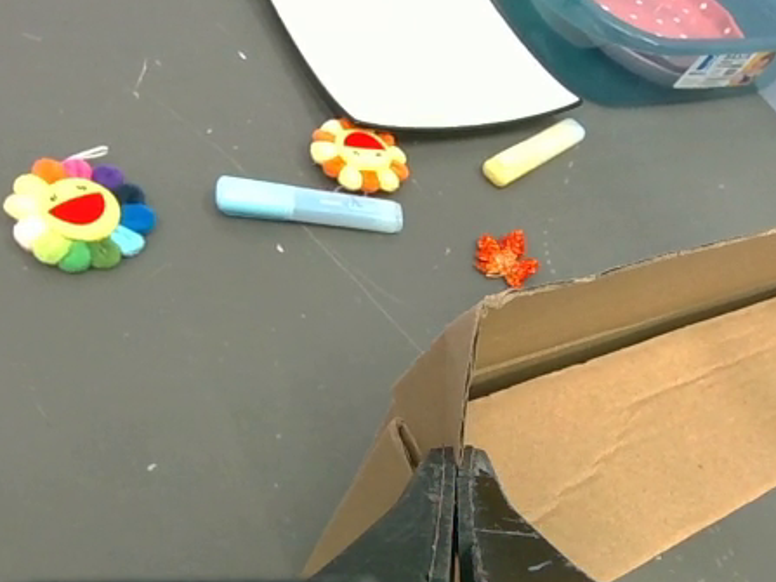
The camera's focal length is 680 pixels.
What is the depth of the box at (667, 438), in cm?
19.7
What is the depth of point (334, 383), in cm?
38.6
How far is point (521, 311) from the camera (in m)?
0.165
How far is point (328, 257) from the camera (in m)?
0.430
